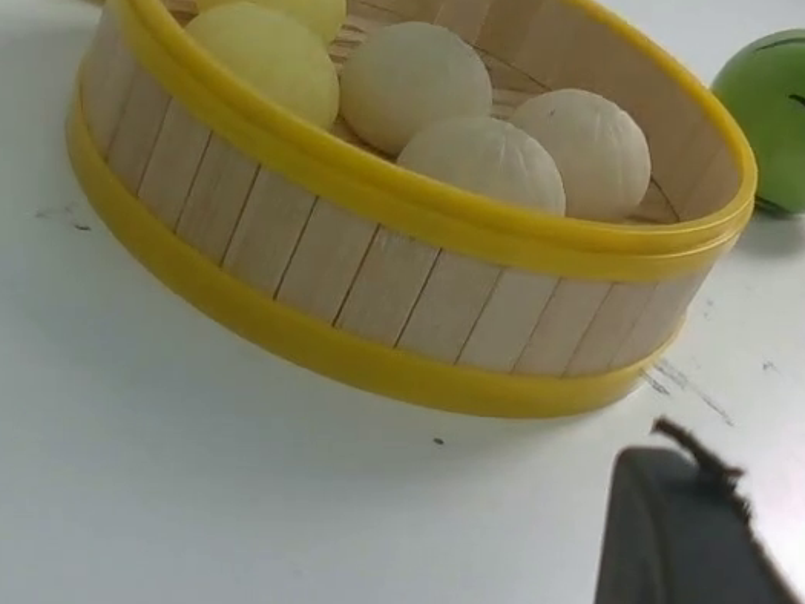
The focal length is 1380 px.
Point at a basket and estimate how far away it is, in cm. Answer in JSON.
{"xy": [456, 301], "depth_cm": 37.8}
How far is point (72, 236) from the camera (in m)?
0.408
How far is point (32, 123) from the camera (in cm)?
45.5
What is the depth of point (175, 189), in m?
0.397
